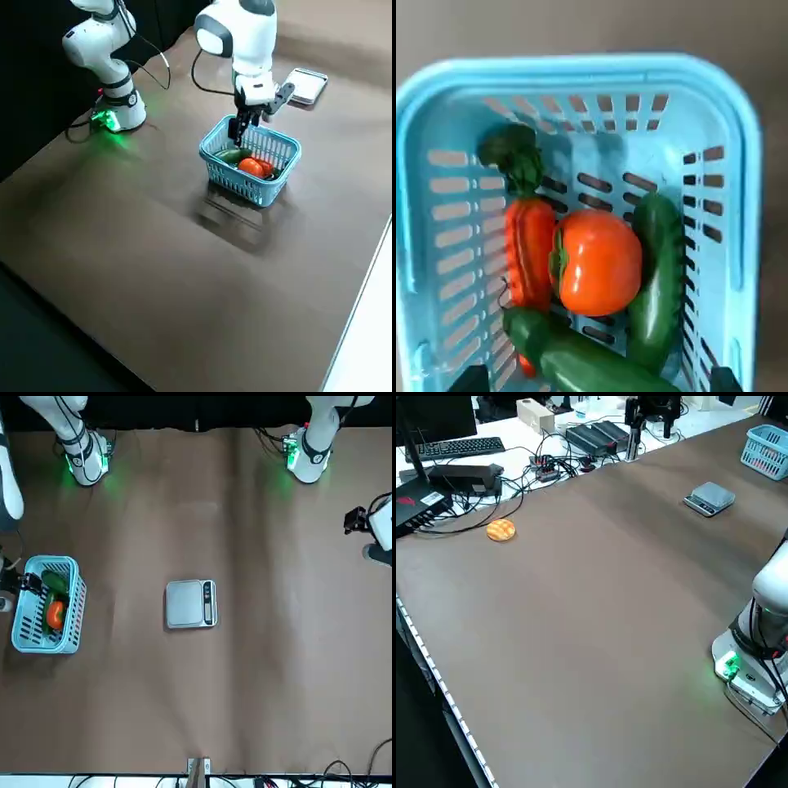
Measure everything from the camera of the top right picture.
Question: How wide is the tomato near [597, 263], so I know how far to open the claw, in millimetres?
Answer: approx. 75 millimetres

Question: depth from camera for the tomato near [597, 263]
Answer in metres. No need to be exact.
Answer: approx. 0.27 metres

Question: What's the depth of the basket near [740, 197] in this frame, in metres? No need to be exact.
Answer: approx. 0.20 metres

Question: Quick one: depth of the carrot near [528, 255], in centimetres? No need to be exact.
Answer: approx. 32 centimetres

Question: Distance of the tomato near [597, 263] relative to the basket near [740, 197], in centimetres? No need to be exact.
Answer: approx. 12 centimetres

